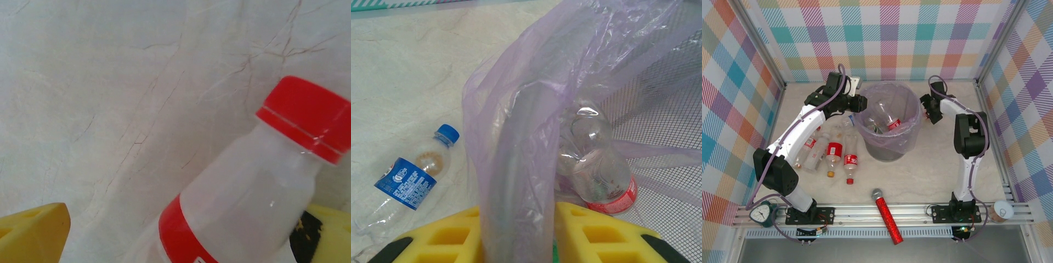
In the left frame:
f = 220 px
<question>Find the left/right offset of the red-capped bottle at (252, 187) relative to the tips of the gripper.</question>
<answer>I need to move sideways to line up with the red-capped bottle at (252, 187), and the move is 1.0 in to the right.</answer>
